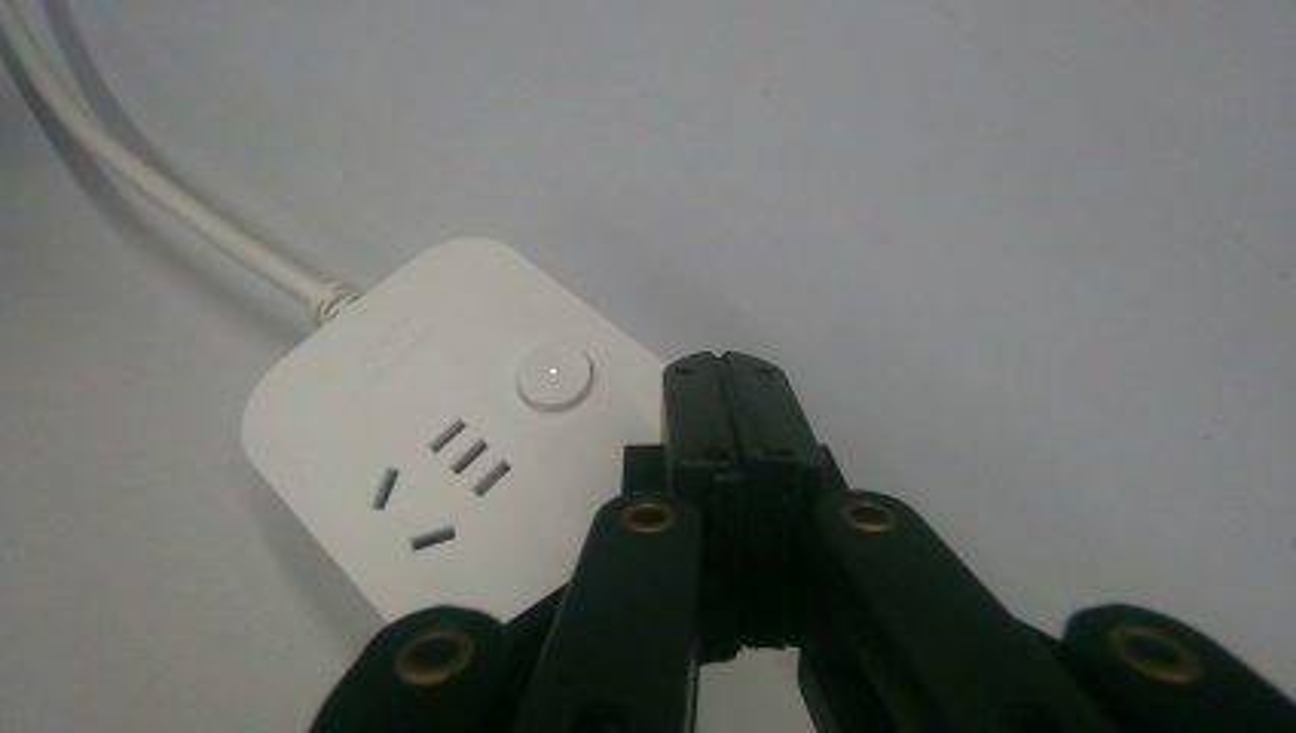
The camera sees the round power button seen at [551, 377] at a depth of 5.1 inches.
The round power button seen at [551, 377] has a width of 0.6 inches.
